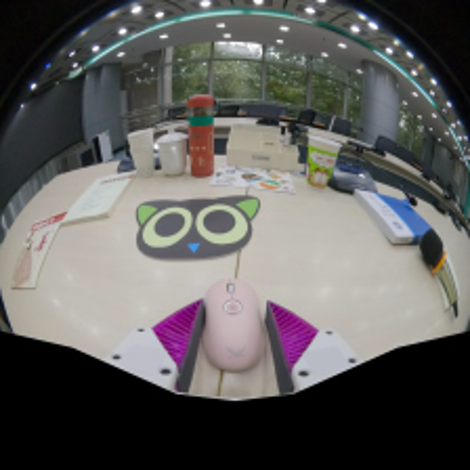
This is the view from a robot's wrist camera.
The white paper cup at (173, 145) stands 0.110 m high.
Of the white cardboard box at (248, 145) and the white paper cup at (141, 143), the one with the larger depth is the white cardboard box.
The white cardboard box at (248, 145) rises 0.099 m from the tabletop.
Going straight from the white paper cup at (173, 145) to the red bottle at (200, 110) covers 0.115 m.
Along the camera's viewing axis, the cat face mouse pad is 0.299 m out.
